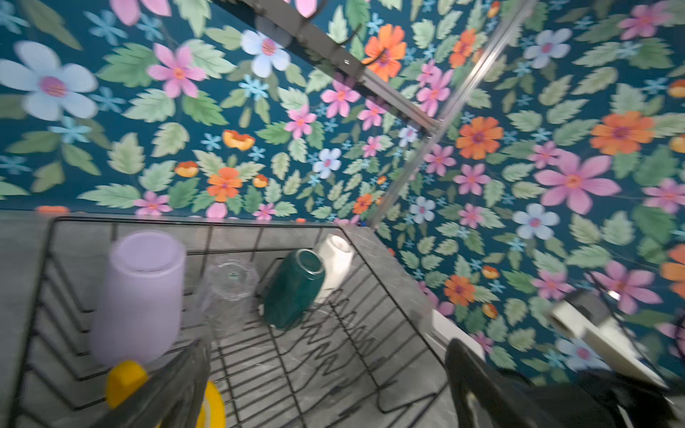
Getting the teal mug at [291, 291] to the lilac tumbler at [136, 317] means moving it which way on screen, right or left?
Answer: left
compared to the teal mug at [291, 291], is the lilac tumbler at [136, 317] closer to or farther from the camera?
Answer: closer
